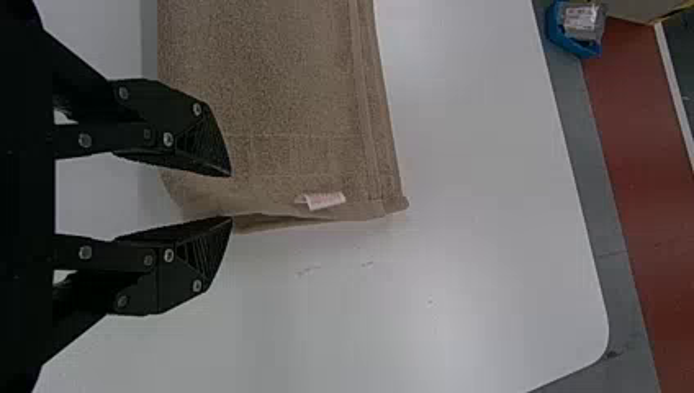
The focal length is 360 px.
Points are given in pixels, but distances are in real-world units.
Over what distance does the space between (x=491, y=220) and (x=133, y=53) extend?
0.320 metres

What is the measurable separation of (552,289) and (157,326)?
13.60 inches

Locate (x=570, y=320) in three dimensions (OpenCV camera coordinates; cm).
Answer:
(21.8, 12.5, 35.3)

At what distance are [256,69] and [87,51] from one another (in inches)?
4.16

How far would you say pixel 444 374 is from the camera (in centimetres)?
28.7

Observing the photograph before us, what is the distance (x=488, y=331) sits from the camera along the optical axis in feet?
1.022

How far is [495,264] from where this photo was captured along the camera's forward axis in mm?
329

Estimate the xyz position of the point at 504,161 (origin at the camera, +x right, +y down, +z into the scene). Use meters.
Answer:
(0.154, -0.034, 0.358)

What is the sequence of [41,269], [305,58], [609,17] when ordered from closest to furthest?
[41,269], [305,58], [609,17]

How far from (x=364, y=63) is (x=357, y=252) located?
0.521 feet

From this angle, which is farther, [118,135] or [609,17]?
[609,17]

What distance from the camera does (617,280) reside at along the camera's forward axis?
5.439ft

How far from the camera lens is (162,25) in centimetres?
24.2

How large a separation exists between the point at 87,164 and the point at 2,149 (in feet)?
0.455

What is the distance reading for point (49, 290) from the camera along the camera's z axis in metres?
0.095

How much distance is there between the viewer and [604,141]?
5.978 ft

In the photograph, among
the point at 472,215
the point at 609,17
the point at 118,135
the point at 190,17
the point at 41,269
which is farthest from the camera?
the point at 609,17

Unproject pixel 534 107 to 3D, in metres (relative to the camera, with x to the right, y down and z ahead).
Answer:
(0.201, -0.097, 0.391)

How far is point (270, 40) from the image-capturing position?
27.3 centimetres

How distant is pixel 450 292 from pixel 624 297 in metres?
1.846

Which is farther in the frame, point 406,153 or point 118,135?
point 406,153

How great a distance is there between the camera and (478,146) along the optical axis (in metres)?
0.348

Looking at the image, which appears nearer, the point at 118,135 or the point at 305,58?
the point at 118,135
